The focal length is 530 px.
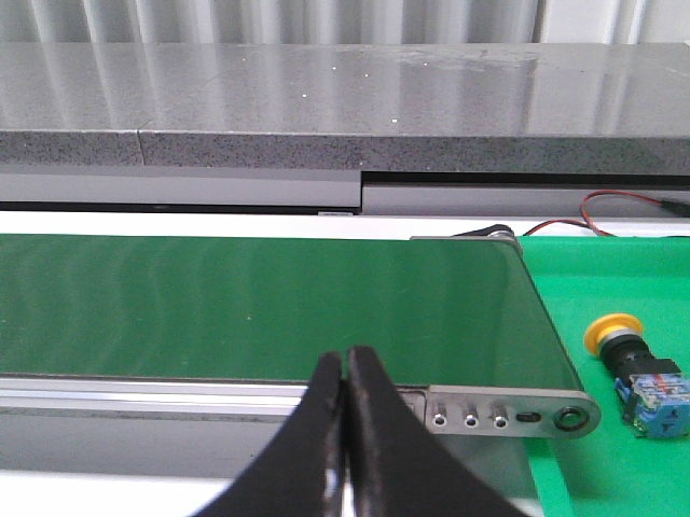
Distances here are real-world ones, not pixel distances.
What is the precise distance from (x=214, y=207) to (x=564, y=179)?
385mm

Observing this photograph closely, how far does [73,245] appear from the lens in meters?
0.388

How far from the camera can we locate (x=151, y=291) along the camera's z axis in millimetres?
338

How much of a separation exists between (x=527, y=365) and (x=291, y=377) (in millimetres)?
121

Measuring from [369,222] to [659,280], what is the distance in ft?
0.905

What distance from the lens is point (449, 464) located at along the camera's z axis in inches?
2.80

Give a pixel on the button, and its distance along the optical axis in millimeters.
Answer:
(635, 372), 323 millimeters

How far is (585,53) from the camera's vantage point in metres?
0.942

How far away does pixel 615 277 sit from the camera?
466mm

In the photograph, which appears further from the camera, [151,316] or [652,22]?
[652,22]

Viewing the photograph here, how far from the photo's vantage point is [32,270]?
36.0 centimetres

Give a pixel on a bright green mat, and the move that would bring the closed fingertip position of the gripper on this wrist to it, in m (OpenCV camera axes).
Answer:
[636, 303], offset (0.236, 0.014, 0.317)

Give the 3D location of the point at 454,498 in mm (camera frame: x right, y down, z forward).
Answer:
(13, 30, 63)

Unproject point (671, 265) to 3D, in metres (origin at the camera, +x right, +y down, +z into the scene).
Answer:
(0.284, 0.017, 0.462)

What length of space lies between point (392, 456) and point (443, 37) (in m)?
1.067

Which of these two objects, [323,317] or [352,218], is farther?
[352,218]

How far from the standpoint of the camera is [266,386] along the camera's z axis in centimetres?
26.6

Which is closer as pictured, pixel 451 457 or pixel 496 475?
pixel 451 457

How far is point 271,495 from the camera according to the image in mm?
64
